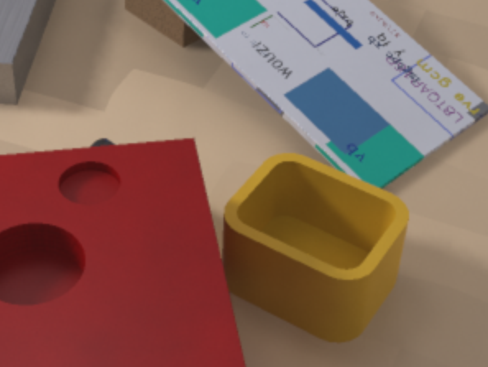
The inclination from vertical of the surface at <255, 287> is 0 deg.
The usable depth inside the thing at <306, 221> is 36mm.
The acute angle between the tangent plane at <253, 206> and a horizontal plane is 90 deg.
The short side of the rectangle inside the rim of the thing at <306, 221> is 49mm.
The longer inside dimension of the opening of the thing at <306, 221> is 61mm.
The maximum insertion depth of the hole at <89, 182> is 5mm.
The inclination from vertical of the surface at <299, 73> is 75 deg.
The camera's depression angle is 44 deg.
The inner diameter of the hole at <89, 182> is 26mm.
